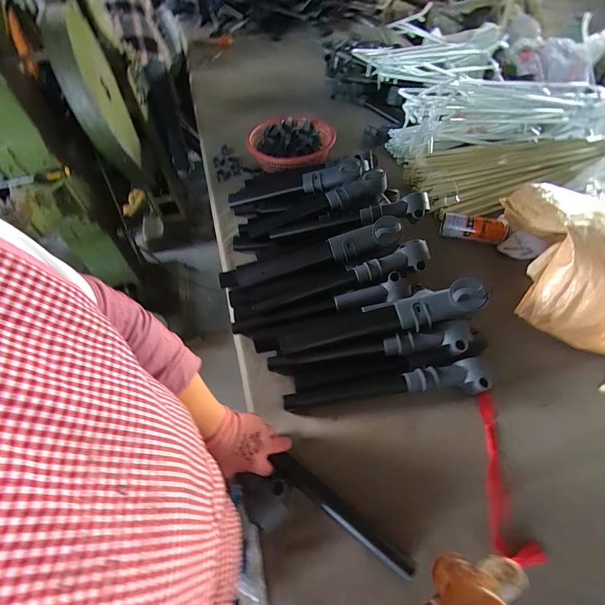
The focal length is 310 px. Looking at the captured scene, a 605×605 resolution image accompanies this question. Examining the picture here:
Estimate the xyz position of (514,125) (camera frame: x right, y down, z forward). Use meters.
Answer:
(0.829, -0.691, 1.229)

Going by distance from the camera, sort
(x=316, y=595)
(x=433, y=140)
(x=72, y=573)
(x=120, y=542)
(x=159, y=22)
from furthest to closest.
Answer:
(x=159, y=22) → (x=433, y=140) → (x=316, y=595) → (x=120, y=542) → (x=72, y=573)

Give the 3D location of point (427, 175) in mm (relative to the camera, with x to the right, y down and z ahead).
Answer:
(403, -408, 1009)

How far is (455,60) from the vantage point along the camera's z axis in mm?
1540

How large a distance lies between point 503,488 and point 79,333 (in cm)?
62.7

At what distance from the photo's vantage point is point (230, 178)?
1.14 m

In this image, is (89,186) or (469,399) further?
(89,186)

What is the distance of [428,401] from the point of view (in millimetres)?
588

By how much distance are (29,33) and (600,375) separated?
1853 mm

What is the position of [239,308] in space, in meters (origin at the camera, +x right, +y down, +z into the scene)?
(-0.148, 0.013, 0.738)

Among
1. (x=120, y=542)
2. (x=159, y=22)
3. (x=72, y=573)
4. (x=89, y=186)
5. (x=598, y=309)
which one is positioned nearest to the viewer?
(x=72, y=573)

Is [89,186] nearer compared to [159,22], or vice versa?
[89,186]

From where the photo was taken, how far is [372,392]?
0.60m

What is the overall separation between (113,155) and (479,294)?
121.8cm

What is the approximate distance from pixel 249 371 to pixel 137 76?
1638 mm

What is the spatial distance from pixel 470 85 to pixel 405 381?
1.09m

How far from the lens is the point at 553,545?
461 mm

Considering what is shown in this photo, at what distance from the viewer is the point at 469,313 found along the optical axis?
0.59m

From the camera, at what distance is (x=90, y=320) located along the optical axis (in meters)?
0.23

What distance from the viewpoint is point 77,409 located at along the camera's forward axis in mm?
190

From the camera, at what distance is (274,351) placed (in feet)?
2.16

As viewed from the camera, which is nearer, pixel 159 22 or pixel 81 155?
pixel 81 155

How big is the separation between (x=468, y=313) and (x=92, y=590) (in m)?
0.61
